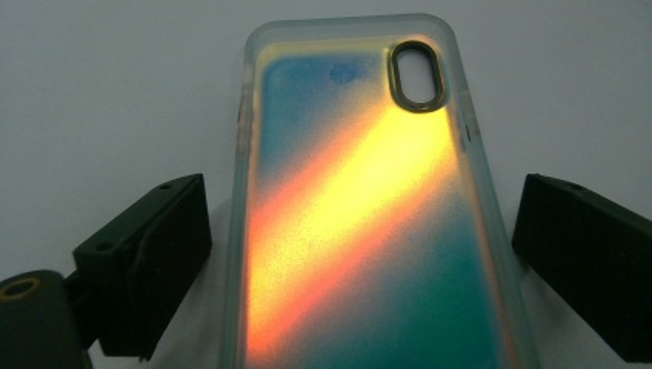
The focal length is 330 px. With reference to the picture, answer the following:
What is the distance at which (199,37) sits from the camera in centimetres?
13.3

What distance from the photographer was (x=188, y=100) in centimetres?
12.0

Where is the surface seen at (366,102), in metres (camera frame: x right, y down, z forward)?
(0.014, -0.029, 0.118)

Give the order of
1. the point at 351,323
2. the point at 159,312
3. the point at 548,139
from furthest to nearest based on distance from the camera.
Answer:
the point at 548,139, the point at 351,323, the point at 159,312

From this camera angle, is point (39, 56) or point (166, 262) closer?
point (166, 262)

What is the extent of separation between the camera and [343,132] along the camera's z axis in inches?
4.43

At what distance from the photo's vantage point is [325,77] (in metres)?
0.123

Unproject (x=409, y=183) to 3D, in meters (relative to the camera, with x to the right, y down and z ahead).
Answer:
(0.026, 0.000, 0.104)

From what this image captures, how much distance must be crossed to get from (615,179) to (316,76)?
104 mm

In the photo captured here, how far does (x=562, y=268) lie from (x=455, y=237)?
0.028 metres

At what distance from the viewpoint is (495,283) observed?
0.301 feet

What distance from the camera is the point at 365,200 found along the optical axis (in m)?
0.102

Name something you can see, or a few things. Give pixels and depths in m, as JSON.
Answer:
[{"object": "case", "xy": [362, 202], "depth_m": 0.102}]

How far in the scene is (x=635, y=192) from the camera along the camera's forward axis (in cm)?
10.2

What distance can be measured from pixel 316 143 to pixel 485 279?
0.065m

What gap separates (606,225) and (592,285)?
0.042 feet

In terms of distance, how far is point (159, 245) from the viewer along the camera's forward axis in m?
0.066

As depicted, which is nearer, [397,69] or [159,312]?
[159,312]
